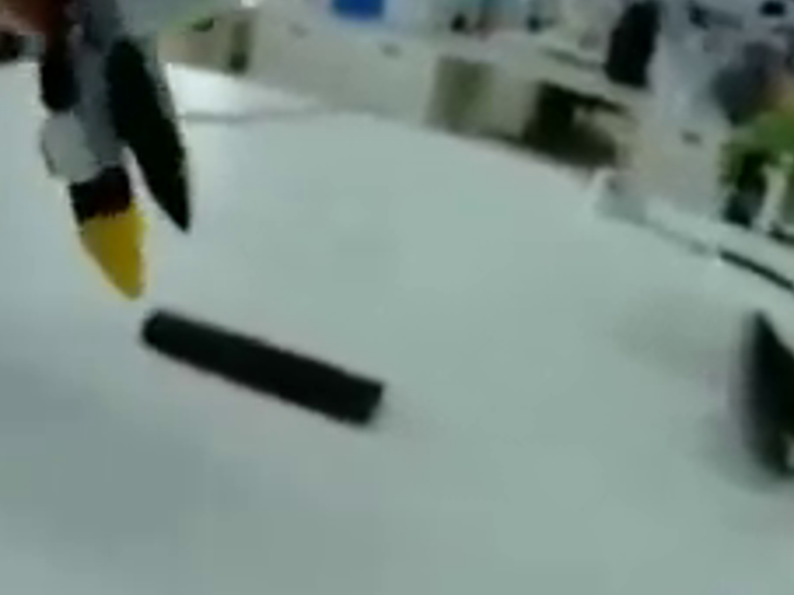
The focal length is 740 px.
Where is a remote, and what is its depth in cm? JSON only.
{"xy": [257, 365], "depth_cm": 42.4}
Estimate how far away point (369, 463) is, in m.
0.374
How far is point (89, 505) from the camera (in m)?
0.308
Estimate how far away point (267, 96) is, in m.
1.161
